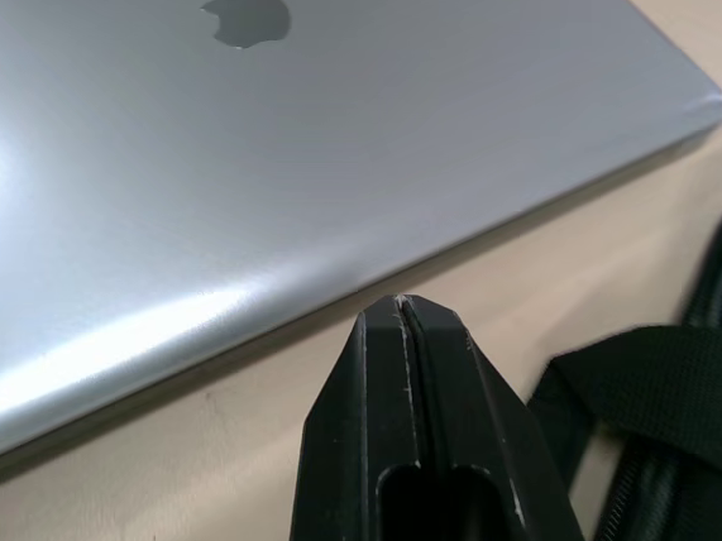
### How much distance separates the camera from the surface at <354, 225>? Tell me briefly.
It's 12 cm away.

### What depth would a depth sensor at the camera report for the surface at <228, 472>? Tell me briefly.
Roughly 11 cm.

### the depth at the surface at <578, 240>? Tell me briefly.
Its depth is about 15 cm.

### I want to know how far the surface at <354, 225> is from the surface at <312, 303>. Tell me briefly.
Around 2 cm, point to point.

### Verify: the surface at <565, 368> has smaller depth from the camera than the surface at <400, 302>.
No.

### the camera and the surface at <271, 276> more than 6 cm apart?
Yes.

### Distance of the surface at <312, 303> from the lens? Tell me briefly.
Maybe 11 cm.

